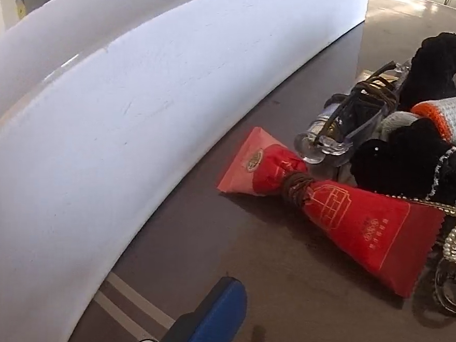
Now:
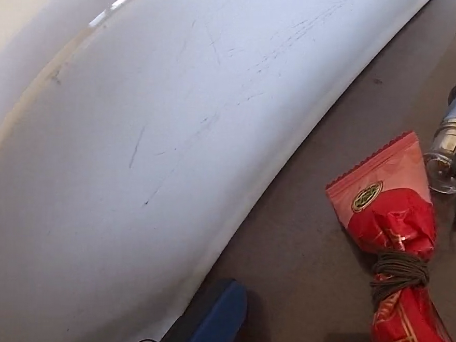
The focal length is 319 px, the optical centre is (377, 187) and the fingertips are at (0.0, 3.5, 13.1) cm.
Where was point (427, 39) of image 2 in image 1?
[326, 75]
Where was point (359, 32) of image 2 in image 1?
[264, 66]
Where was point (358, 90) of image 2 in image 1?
[262, 110]
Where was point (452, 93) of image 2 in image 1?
[326, 103]
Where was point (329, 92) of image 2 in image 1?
[239, 108]
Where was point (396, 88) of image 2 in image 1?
[294, 108]
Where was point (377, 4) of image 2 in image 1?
[279, 47]
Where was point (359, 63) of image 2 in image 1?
[263, 90]
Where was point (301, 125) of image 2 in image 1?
[213, 132]
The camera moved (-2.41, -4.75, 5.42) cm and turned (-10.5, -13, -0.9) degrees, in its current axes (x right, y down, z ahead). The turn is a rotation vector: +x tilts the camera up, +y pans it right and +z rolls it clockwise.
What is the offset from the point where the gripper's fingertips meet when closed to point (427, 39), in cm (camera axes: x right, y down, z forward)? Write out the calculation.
Same point in image 1: (326, 75)
Lens distortion: too large to triangulate
Depth by eye ≈ 19.2 cm
Right of the camera ≈ 3.3 cm
Down from the camera ≈ -9.8 cm
Offset = (right, down, depth) − fingertips = (3.3, -9.8, 19.2) − (0.0, 3.5, 13.1) = (3.3, -13.3, 6.1) cm
Would closing now pinch that exact spot? no
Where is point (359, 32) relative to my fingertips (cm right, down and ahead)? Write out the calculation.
Same point in image 1: (264, 66)
Lens distortion: too large to triangulate
Depth by eye ≈ 15.0 cm
Right of the camera ≈ -0.9 cm
Down from the camera ≈ -8.0 cm
Offset = (right, down, depth) − fingertips = (-0.9, -8.0, 15.0) − (0.0, 3.5, 13.1) = (-0.9, -11.5, 1.9) cm
Would closing now pinch that exact spot? no
